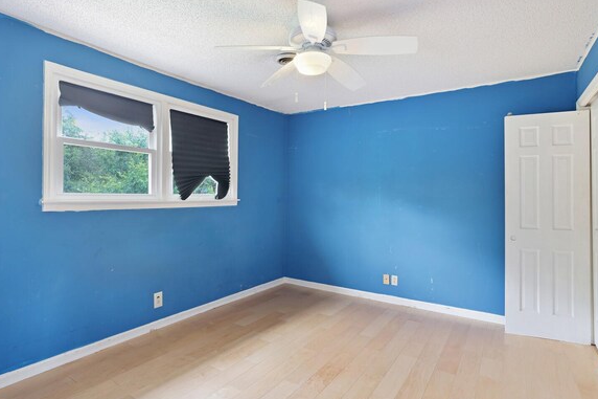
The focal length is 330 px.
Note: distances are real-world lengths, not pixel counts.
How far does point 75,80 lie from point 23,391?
2.12 metres

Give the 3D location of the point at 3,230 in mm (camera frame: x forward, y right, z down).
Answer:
(2093, -1895, 201)

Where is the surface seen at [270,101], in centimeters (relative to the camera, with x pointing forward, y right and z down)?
(402, -35, -119)

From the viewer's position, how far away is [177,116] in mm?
3190

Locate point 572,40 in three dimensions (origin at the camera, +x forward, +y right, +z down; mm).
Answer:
(2409, 1943, -1132)

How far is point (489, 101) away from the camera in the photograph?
336 cm

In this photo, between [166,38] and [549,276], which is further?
[549,276]

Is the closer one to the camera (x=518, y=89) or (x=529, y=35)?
(x=529, y=35)

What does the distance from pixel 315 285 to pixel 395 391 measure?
7.67 ft

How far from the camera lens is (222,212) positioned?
3.73m

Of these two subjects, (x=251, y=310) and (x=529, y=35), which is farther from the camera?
(x=251, y=310)

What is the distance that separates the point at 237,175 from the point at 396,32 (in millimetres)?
2304

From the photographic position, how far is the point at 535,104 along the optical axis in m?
3.16

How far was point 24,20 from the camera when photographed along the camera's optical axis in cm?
213

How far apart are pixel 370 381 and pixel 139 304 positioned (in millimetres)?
1997

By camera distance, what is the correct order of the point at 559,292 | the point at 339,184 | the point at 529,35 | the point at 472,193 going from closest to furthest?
1. the point at 529,35
2. the point at 559,292
3. the point at 472,193
4. the point at 339,184

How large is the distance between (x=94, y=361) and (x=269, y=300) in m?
1.90

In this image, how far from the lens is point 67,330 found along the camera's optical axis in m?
2.40

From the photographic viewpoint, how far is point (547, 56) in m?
2.68

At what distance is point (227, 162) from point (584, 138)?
10.9 feet

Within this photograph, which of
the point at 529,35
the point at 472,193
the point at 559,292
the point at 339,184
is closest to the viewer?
the point at 529,35

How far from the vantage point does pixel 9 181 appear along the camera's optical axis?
6.94ft

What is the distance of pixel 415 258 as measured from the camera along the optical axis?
12.3 ft
